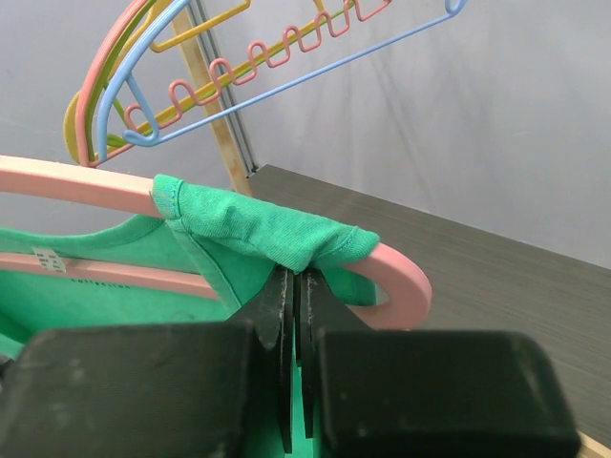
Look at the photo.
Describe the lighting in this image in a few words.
Soft, fairly even lighting
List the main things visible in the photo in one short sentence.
A green garment on a pink hanger, several other colorful hangers, a wooden pole, a dark gripper, a grey floor and a pale backdrop are visible.
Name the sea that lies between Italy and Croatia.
The Adriatic Sea
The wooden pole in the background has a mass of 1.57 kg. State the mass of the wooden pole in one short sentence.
The wooden pole has a mass of 1.57 kg.
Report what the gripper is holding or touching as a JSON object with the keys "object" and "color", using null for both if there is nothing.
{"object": "garment", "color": "green"}
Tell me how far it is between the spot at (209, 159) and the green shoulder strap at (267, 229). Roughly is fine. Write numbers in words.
nine hundred six millimetres
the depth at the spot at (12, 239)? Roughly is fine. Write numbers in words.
one hundred ninety-nine millimetres
